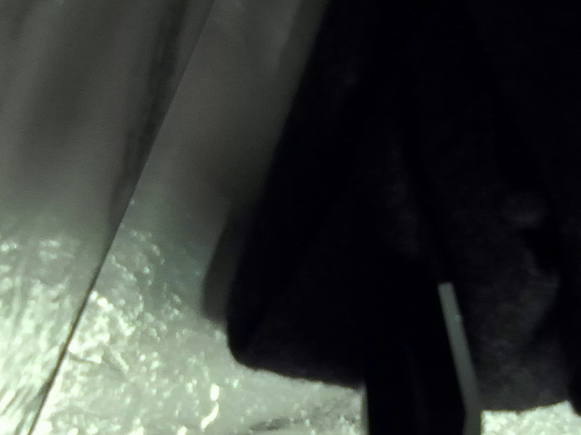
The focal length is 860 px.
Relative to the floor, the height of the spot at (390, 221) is 0.7 inches.
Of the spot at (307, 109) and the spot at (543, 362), the spot at (543, 362) is higher.
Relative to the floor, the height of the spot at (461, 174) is 0.9 inches.
